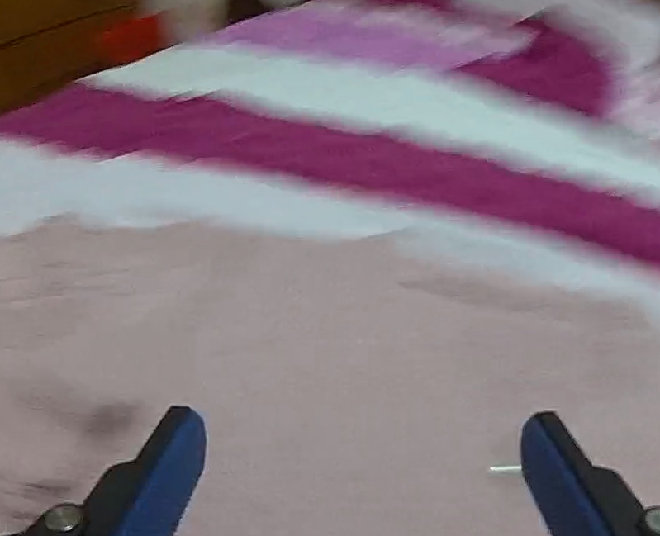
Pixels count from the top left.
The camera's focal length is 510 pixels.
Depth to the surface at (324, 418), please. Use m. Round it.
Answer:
0.22
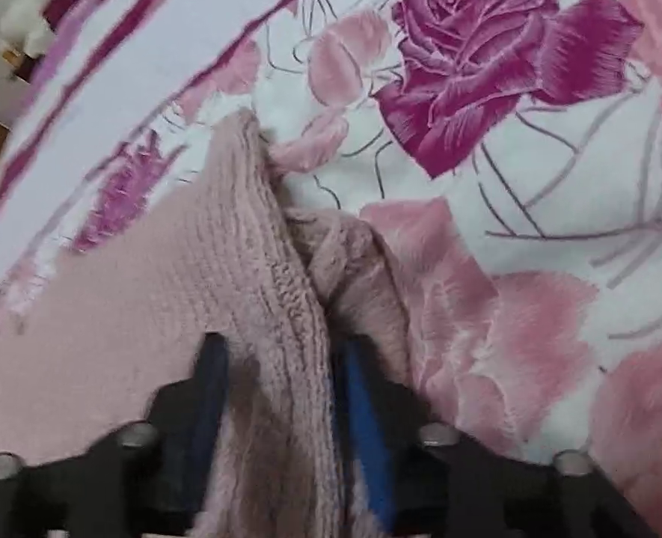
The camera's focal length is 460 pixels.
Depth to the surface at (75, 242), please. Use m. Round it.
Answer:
0.27
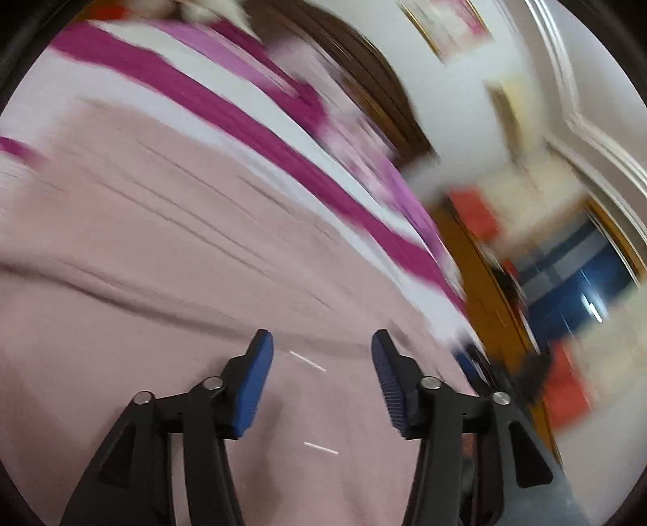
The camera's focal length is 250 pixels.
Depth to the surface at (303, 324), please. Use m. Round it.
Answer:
0.22
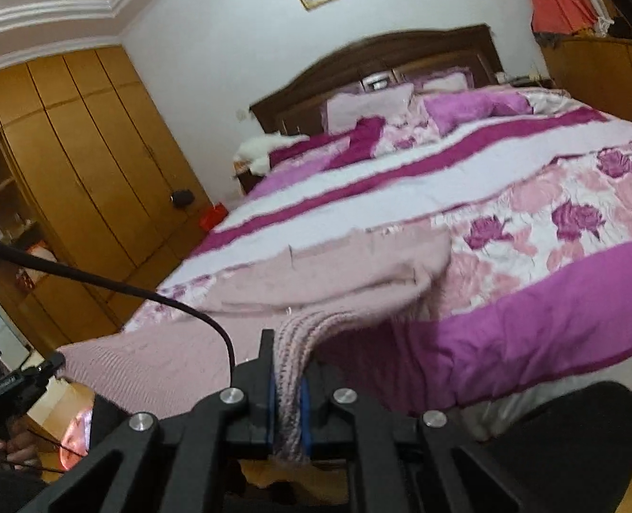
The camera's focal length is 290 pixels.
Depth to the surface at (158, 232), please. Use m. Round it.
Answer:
2.16
